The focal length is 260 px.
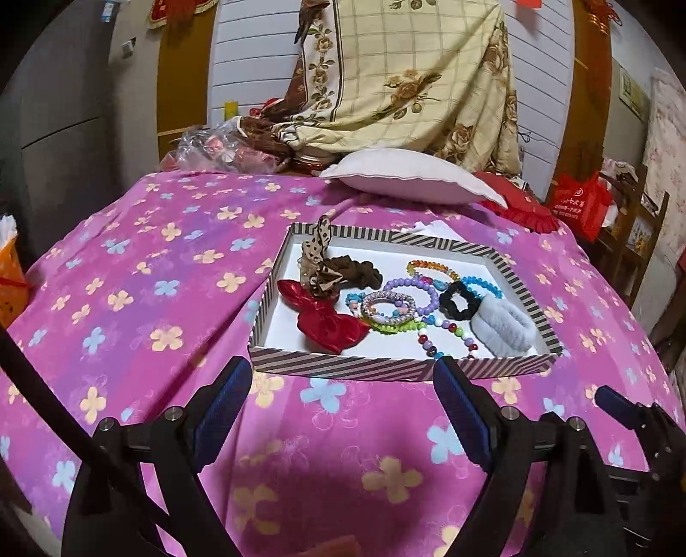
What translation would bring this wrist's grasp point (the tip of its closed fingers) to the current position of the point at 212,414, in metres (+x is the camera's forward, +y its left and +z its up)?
(-0.056, 0.045, -0.009)

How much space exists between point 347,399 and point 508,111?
1.159m

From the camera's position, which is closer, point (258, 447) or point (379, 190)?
point (258, 447)

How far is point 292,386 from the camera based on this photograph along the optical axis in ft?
0.695

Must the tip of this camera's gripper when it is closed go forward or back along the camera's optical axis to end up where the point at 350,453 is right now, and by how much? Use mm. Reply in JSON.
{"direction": "forward", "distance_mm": 38}

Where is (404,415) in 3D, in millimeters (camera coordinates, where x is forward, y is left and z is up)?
(199, -51, -107)

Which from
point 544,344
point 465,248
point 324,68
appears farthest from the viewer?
point 324,68

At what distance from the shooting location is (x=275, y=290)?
284 mm

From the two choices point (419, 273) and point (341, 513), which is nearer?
point (341, 513)

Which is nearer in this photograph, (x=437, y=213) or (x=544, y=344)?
(x=544, y=344)

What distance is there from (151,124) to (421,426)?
167.3 cm

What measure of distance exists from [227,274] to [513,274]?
0.403 m

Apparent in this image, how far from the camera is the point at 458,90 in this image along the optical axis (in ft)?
2.202

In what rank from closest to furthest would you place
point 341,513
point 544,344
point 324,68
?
point 341,513 → point 544,344 → point 324,68

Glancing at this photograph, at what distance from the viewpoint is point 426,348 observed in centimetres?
25.4

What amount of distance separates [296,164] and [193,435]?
0.923 m

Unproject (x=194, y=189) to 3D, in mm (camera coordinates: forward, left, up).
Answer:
(575, 390, 258)

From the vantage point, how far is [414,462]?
165mm

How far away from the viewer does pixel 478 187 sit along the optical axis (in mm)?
506

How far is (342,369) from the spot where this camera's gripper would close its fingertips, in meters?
0.084

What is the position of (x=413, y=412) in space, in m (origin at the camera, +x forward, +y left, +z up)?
(0.201, -0.059, -0.106)

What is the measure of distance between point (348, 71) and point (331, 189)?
0.630 meters

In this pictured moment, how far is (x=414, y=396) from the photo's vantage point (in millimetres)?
214

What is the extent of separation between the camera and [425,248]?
39.2cm

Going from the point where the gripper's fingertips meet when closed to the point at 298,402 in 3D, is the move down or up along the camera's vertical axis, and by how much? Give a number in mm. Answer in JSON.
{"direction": "down", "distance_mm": 60}

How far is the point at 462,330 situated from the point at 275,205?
399mm

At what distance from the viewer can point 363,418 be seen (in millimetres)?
194
